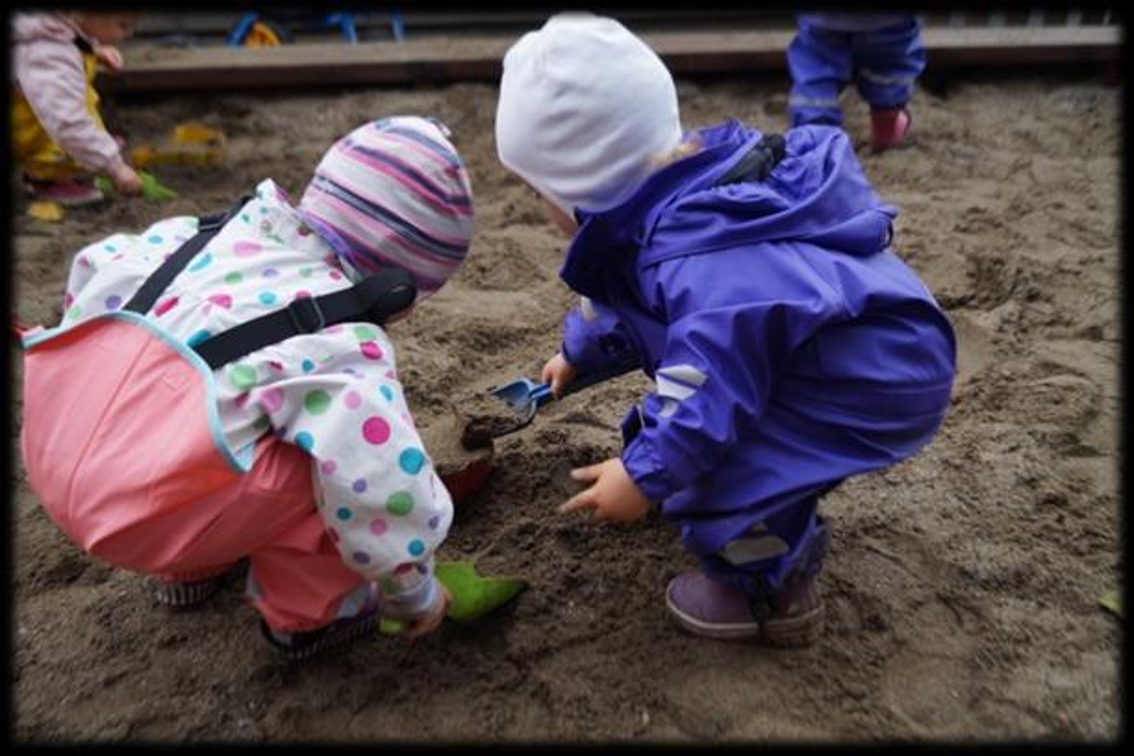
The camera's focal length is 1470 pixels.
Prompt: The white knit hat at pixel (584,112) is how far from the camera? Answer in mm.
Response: Close to 1410 mm.

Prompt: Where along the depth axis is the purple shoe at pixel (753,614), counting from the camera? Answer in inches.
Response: The depth is 58.9 in.

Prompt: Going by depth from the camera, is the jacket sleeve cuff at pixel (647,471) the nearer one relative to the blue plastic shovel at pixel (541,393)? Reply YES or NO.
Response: YES

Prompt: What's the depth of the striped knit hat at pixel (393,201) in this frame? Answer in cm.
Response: Close to 148.3 cm.

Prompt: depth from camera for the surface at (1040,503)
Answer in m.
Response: The camera is 1.665 m from the surface at (1040,503).

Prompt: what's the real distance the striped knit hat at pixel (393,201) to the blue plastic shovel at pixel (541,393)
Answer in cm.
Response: I'd say 36.8 cm.

